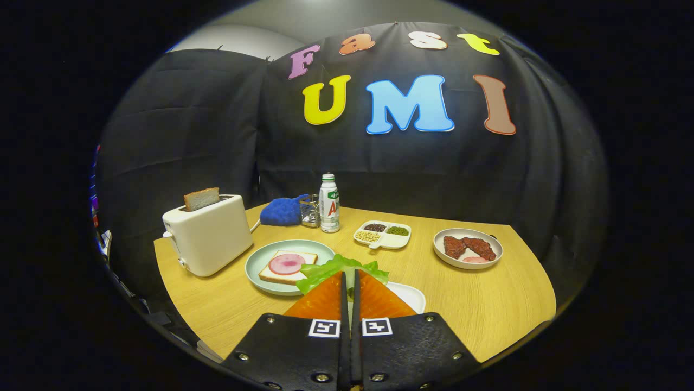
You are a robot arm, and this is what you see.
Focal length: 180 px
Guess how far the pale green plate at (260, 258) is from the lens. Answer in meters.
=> 0.36 m, roughly.
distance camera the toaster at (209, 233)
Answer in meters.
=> That's 0.29 m.
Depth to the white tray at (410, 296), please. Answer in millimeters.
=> Roughly 251 mm from the viewpoint.
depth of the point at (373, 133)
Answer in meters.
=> It's about 0.69 m away.
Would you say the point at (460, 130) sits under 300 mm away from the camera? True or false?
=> False
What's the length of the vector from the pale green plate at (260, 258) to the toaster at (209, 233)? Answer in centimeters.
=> I'd say 14 cm.
